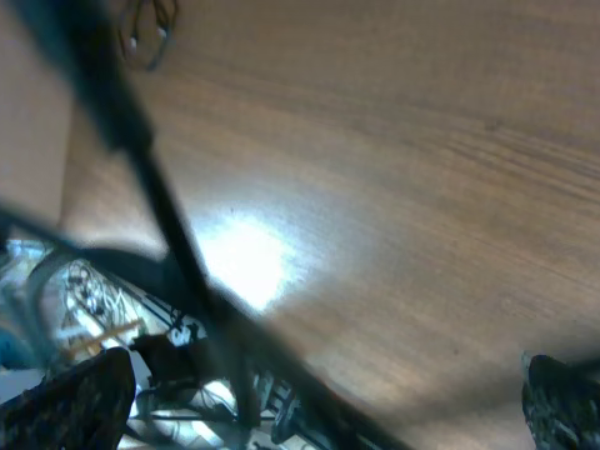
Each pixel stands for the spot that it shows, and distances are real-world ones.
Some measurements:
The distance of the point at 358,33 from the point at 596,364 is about 16.1 inches.
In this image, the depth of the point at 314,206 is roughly 19.8 inches.
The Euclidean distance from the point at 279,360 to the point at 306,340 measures 2.3 inches.
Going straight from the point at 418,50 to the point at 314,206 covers 8.3 inches.
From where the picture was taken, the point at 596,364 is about 13.0 inches away.
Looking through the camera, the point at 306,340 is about 20.5 inches away.
